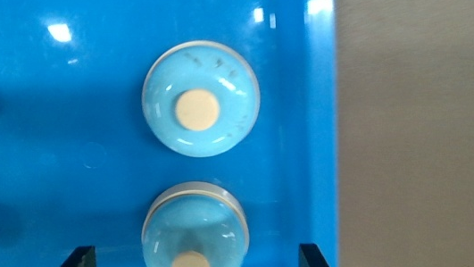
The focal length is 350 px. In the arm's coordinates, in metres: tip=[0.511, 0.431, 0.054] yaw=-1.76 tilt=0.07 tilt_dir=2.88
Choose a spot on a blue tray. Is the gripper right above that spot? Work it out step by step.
Blue tray: at (58, 4)
Where the gripper would land: (199, 232)
Gap right in the picture ≈ -0.076 m
Gap up in the picture ≈ 0.121 m
Picture right, in the arm's axes = (cos(yaw), sin(yaw)) = (cos(-1.76), sin(-1.76)) = (-0.188, -0.982)
Picture up, in the arm's axes = (-sin(yaw), cos(yaw)) = (0.982, -0.188)
Move = gap right × picture right + gap up × picture up = -0.076 × (-0.188, -0.982) + 0.121 × (0.982, -0.188) = (0.133, 0.052) m
Goal = tip + move = (0.511, 0.431) + (0.133, 0.052) = (0.644, 0.483) m
Length of the move = √(0.133² + 0.052²) = 0.143 m
Lined up (within 0.02 m)? 0.143 ≥ 0.02, so no
